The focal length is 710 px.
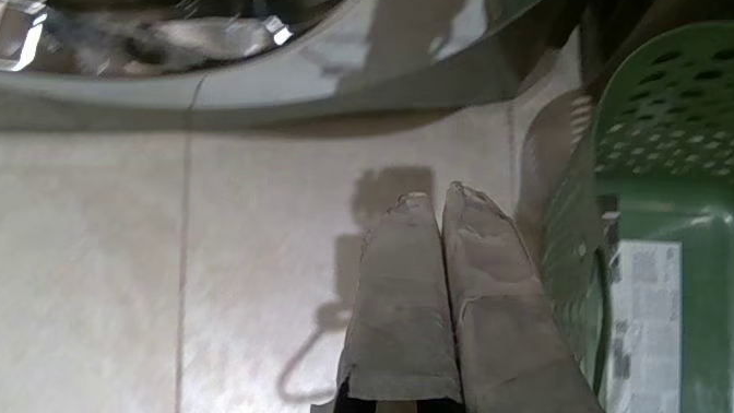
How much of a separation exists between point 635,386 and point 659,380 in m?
0.03

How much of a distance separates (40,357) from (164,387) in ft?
0.44

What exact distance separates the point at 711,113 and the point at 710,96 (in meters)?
0.04

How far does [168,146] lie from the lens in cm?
76.6

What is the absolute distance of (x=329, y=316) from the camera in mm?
723

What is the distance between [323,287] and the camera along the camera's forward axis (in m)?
0.73

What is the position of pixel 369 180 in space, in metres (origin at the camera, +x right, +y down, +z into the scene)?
(0.002, -0.027, 0.749)

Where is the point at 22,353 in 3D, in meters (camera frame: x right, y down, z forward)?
(-0.360, 0.153, 0.730)

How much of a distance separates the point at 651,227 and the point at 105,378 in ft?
1.92

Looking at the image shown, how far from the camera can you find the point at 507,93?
0.72 metres

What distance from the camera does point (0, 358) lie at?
2.396 ft

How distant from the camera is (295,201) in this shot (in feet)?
2.45

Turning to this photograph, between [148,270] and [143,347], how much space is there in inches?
3.17

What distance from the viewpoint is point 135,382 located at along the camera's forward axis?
719 millimetres

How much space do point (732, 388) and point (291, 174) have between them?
1.664ft

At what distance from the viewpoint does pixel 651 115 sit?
0.56 metres

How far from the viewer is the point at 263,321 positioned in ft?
2.38

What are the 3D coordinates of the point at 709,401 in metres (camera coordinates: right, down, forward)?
(0.347, 0.198, 0.697)
